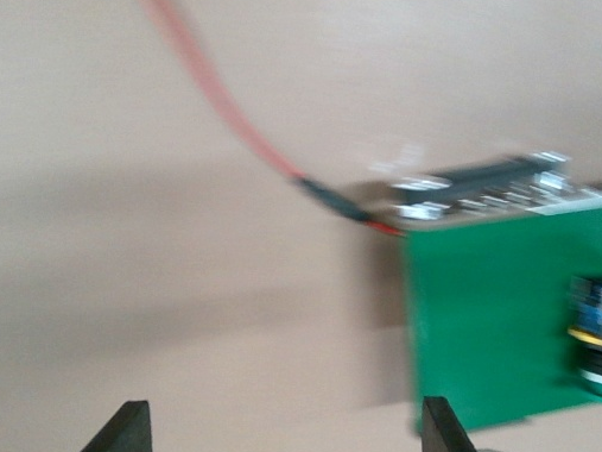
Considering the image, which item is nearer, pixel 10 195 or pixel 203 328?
pixel 10 195

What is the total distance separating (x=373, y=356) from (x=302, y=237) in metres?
0.117

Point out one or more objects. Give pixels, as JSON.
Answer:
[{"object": "red wire", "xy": [214, 99]}]

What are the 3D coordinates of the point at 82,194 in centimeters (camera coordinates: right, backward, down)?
(-14.5, -31.0, -2.1)

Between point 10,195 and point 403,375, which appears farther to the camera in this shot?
point 403,375

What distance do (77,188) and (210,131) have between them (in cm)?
9.6

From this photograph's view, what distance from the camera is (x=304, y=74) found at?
0.304m

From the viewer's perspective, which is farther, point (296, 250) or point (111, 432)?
point (296, 250)

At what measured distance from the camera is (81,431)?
356 millimetres

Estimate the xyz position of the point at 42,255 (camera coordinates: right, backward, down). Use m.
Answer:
(-0.176, -0.318, 0.020)

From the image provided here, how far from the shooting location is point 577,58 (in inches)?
12.53

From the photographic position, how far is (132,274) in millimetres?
328

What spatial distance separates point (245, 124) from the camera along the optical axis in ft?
1.011

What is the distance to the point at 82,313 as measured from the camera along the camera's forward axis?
33.2 cm

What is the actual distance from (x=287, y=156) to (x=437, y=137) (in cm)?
10.7

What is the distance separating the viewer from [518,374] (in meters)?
0.299

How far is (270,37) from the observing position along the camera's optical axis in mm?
296

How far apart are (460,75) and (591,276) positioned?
6.24 inches
